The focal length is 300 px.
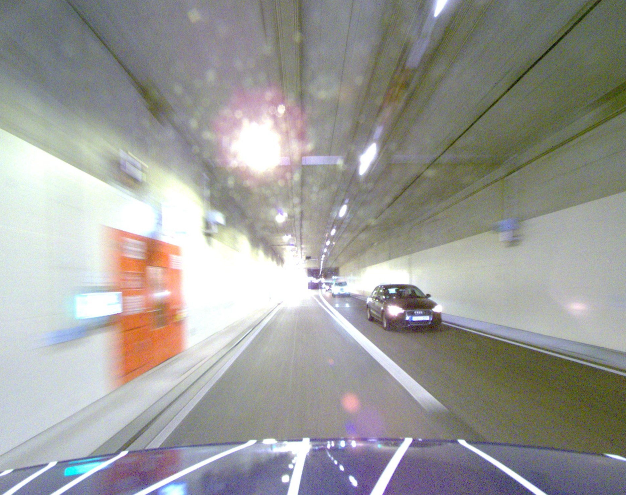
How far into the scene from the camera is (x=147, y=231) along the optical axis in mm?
5555

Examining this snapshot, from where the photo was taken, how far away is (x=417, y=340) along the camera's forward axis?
7984 millimetres

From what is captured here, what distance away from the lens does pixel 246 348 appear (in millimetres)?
7832

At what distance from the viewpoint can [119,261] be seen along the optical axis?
463 cm

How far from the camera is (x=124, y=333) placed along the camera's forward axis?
15.0 feet

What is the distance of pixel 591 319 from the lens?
6.30 metres

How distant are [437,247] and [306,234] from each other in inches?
372

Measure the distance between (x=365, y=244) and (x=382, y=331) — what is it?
1942 cm

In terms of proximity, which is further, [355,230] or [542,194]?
[355,230]

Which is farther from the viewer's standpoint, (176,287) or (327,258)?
(327,258)

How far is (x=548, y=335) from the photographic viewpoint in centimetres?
743

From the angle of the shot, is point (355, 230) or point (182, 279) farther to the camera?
point (355, 230)

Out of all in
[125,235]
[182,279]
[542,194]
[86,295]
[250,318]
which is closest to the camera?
[86,295]

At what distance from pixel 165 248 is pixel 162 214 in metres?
0.74

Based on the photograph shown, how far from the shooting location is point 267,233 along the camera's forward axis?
20.5m

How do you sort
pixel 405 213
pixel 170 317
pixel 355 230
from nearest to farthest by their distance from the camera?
pixel 170 317, pixel 405 213, pixel 355 230

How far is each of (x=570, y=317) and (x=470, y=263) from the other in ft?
14.6

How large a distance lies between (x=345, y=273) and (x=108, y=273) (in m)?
54.0

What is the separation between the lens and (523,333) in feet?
26.5

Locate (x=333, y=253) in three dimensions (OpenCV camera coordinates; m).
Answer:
(2.36, 0.77, 36.50)

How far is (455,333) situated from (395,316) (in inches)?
67.8

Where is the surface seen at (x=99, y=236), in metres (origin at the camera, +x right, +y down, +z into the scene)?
(-2.98, -0.14, 4.22)

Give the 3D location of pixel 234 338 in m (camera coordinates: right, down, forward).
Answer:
(-2.47, 2.85, 9.19)
